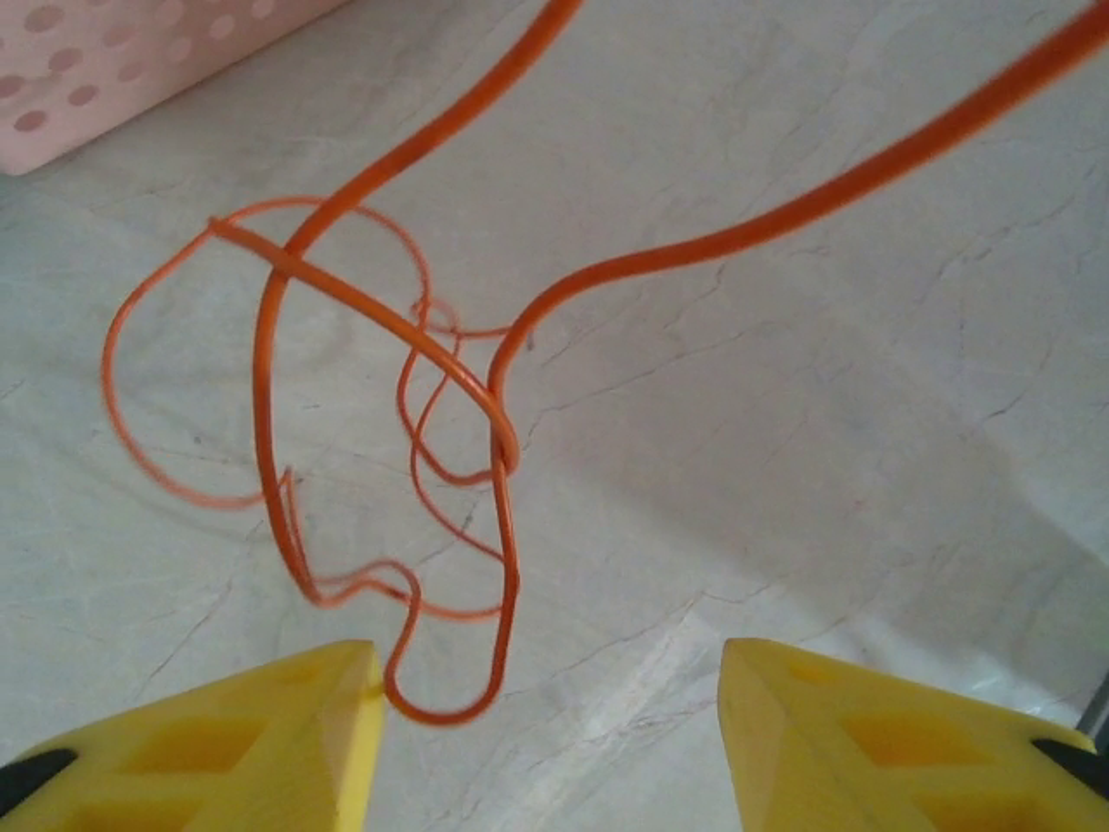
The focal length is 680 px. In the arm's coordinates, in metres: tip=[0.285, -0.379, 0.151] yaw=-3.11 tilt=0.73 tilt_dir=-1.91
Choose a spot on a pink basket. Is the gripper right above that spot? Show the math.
Pink basket: pixel (87, 65)
Where the gripper would land: (418, 616)
Error right in the image ≈ -0.097 m
Error up in the image ≈ 0.141 m
Image right, in the arm's axes = (cos(yaw), sin(yaw)) = (cos(-3.11), sin(-3.11)) = (-1.000, -0.032)
Image up, in the arm's axes = (-sin(yaw), cos(yaw)) = (0.032, -1.000)
Move = error right · image right + error up · image up = -0.097 · (-1.000, -0.032) + 0.141 · (0.032, -1.000) = (0.102, -0.138) m
Goal = tip + move = (0.285, -0.379) + (0.102, -0.138) = (0.387, -0.517) m
Length of the move = √(0.102² + (-0.138)²) = 0.172 m
Lined up (within 0.02 m)? 0.172 ≥ 0.02, so no
